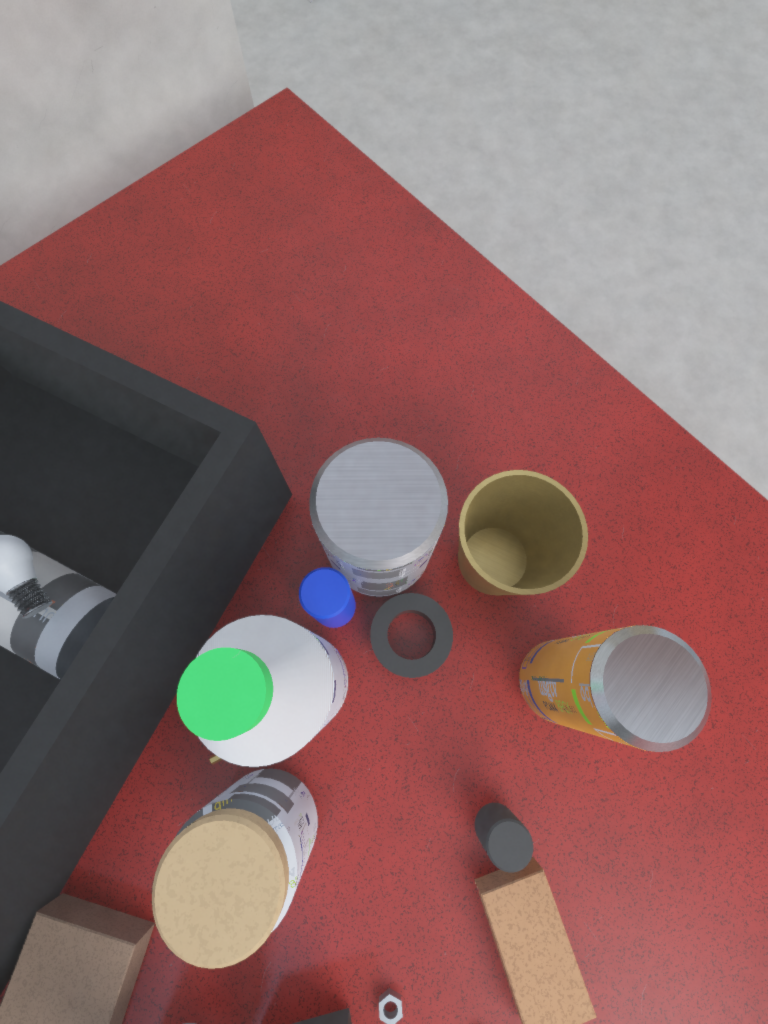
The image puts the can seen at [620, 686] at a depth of 22.9 centimetres.
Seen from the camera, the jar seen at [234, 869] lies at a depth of 23.0 centimetres.
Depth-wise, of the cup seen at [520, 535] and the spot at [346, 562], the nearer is the spot at [346, 562].
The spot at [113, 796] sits 33.1 centimetres from the camera.
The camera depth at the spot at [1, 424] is 40.7 centimetres.
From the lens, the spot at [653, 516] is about 39.1 centimetres away.
